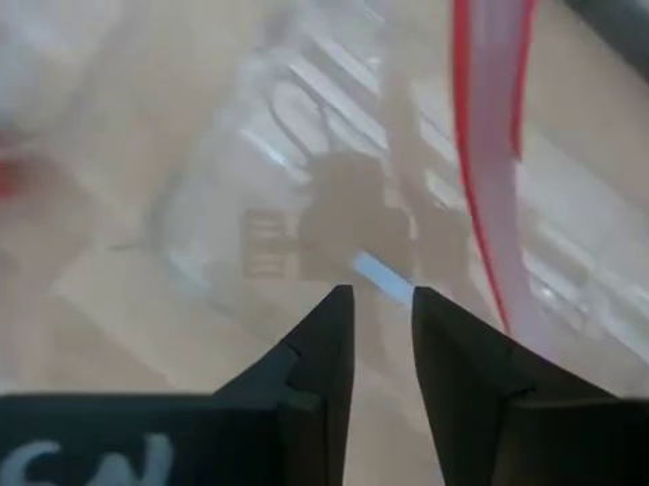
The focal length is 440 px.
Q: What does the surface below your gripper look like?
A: It is a plain, light tan surface.
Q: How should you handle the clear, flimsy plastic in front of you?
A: Pinch an edge and lift slowly.
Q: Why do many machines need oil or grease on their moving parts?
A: Lubrication reduces friction and wear between parts that rub together.
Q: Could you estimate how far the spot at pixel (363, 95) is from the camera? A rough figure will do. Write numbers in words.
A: eight inches
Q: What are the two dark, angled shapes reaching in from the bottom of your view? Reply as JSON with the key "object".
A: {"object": "gripper fingers"}
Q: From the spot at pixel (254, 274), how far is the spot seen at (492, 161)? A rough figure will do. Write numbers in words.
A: five inches
